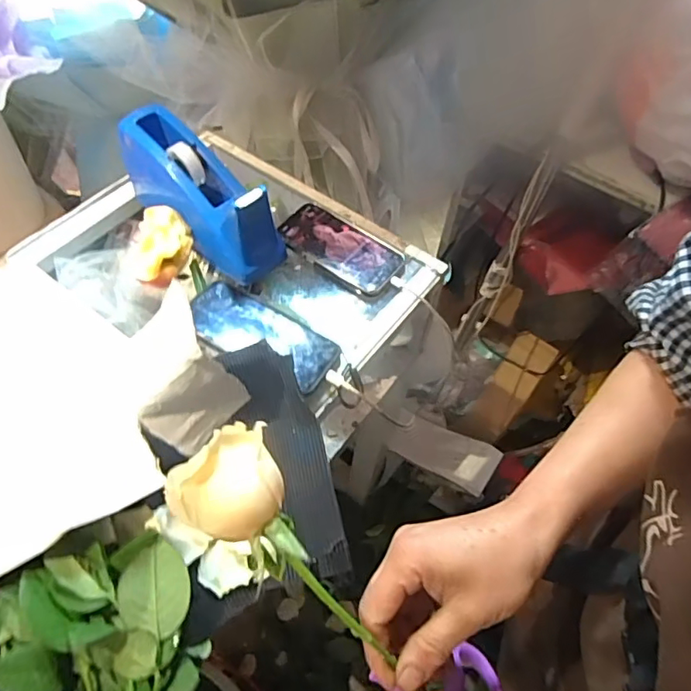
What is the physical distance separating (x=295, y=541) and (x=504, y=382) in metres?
0.891

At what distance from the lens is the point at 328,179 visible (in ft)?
2.579

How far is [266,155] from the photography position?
0.832 m

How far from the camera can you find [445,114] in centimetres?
94.6

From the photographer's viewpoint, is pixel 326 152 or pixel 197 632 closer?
pixel 197 632

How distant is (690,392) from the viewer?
309 mm

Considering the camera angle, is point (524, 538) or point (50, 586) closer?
point (524, 538)

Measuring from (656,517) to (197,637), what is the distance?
1.095 feet

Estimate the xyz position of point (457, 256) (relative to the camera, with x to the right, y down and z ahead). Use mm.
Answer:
(243, -194, 1159)

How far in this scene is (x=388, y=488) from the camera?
1.218 meters

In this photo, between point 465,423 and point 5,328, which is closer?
point 5,328

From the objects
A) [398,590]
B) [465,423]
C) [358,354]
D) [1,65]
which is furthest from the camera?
[465,423]

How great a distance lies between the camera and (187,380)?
41.3 cm

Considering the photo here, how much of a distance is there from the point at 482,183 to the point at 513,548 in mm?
811

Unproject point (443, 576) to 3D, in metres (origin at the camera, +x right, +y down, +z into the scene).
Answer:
(0.053, 0.124, 0.287)

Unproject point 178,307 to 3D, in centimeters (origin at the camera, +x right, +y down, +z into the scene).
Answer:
(-12.5, -2.8, 40.1)

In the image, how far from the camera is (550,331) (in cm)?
120.7

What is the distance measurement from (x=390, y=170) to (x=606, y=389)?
72.9 centimetres

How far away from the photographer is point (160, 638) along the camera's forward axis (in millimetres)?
377

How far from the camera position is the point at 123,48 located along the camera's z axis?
0.858 meters

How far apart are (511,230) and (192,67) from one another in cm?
54.7

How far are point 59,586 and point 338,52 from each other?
1.997ft

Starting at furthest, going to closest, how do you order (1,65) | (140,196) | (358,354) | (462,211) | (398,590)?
(462,211)
(1,65)
(140,196)
(358,354)
(398,590)
